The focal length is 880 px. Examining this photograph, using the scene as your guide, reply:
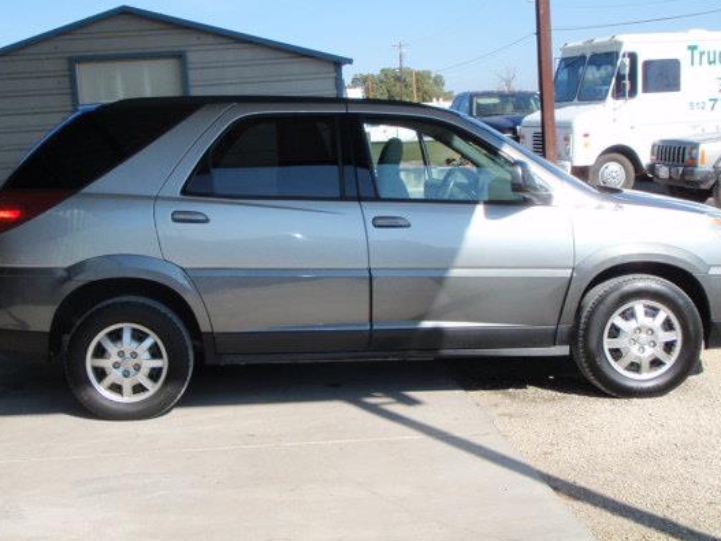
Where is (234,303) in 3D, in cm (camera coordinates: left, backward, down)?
(72, -505, 19)

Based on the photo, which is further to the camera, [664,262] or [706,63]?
[706,63]

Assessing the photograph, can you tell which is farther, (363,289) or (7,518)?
(363,289)

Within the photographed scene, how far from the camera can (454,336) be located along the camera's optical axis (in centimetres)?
522

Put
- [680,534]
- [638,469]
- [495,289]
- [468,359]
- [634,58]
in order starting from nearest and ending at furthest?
[680,534]
[638,469]
[495,289]
[468,359]
[634,58]

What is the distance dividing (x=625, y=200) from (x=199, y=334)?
8.87ft

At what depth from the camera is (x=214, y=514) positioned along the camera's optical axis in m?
3.97

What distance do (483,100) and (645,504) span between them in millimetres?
17889

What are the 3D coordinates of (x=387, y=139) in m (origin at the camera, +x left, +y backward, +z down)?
(-0.17, -5.49, -0.82)

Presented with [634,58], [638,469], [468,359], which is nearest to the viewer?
[638,469]

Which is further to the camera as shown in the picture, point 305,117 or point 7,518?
point 305,117

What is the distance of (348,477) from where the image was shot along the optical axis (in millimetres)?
4339

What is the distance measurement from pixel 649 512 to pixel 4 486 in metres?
3.02

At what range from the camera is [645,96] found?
47.8 feet

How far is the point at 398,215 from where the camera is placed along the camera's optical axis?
16.8 ft

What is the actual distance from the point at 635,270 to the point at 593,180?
32.0 feet

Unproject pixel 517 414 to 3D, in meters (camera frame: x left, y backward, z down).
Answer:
(-0.92, -5.20, 0.84)

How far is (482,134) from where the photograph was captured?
5.29m

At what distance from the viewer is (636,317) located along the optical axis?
17.4ft

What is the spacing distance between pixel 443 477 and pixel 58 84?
491 centimetres

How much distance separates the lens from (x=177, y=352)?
506cm

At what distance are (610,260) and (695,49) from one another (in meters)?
10.7

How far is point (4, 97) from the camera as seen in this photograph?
7241 mm
